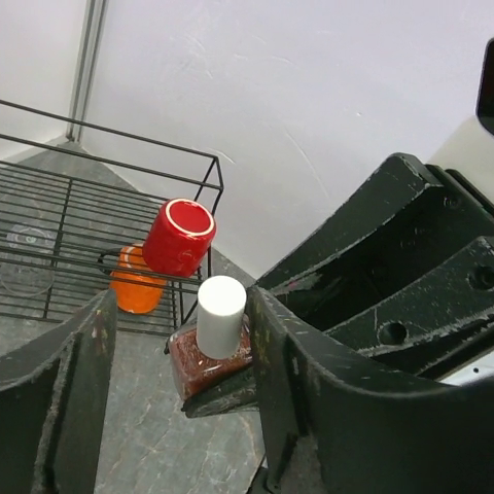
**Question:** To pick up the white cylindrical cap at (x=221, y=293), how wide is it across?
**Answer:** ~14 millimetres.

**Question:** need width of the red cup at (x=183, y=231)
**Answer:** ~80 millimetres.

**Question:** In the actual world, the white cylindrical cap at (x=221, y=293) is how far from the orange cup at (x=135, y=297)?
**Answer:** ~532 millimetres.

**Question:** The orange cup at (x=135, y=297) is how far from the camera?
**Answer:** ~646 millimetres.

